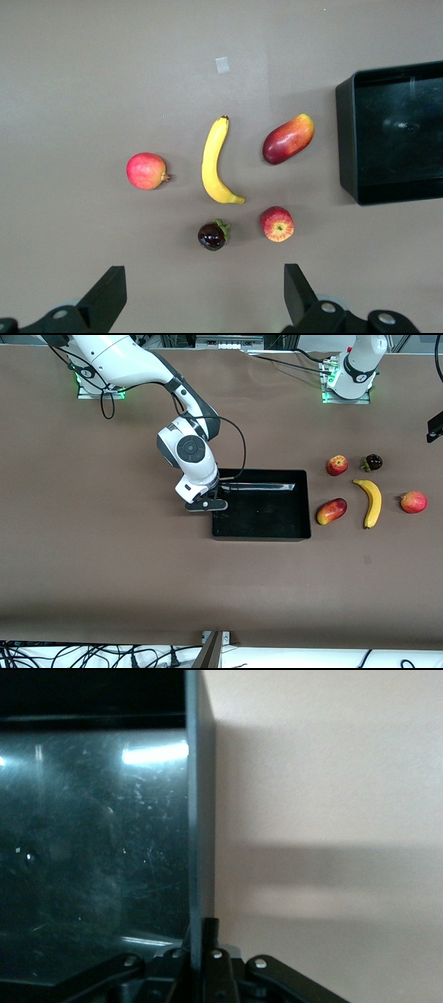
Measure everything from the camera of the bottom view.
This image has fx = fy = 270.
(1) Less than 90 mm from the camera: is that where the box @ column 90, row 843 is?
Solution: no
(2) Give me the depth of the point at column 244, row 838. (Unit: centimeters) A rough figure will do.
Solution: 20 cm
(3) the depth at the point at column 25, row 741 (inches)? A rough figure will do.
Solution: 8 in
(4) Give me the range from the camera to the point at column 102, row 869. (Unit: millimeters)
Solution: 206 mm
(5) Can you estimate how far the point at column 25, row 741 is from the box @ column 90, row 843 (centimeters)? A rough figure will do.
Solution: 9 cm
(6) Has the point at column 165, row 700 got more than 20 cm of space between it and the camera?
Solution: no
